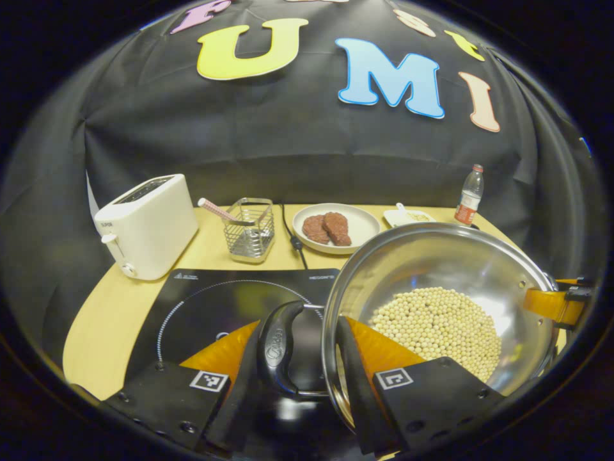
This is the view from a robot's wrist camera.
the spot at pixel (465, 233) depth estimate:
204 mm
farthest of the spot at pixel (445, 321) and the spot at pixel (283, 383):
the spot at pixel (445, 321)
camera depth of the spot at pixel (417, 327):
166 mm
camera proximity the spot at pixel (430, 291) vs the spot at pixel (208, 239):
the spot at pixel (430, 291)
depth at the spot at pixel (384, 147):
534 mm
